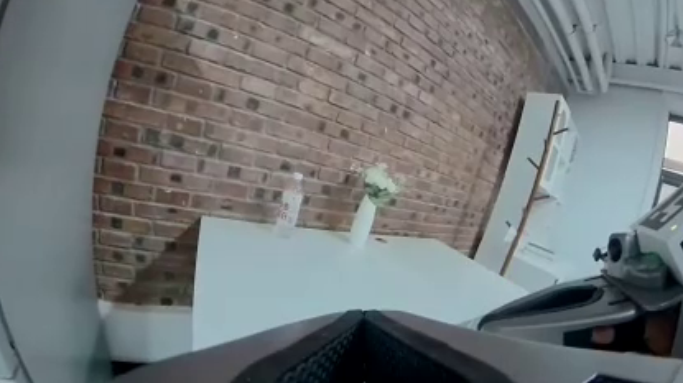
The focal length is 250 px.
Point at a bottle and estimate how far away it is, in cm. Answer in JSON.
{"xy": [295, 184], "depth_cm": 78.5}
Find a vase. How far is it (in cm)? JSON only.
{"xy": [364, 217], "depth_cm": 92.8}
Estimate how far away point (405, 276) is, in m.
0.801
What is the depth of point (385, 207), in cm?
117.7
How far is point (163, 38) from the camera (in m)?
0.540
